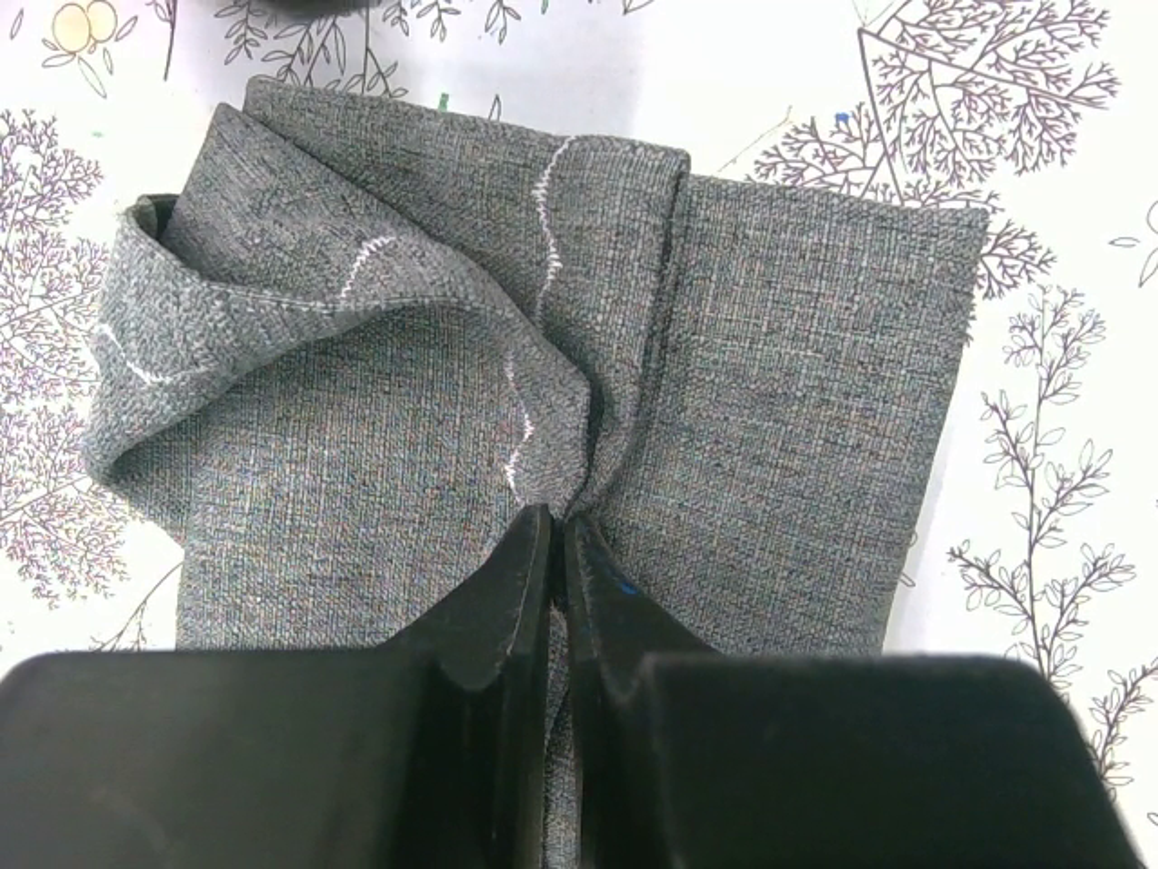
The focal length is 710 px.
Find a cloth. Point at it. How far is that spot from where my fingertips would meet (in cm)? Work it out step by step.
Where the fingertips would meet: at (558, 527), depth ≈ 14.9 cm
Cloth: at (400, 324), depth ≈ 14.0 cm
Forward = object depth - fingertip depth = 14.0 - 14.9 = -0.9 cm
Right of the fingertips ≈ -3.1 cm
Down from the fingertips ≈ -4.1 cm
Straight-line distance = sqrt(forward^2 + right^2 + down^2) = sqrt((-0.9)^2 + (-3.1)^2 + (-4.1)^2) = 5.2 cm
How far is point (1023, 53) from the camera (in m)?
0.132
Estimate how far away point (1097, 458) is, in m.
0.140
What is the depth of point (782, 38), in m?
0.138
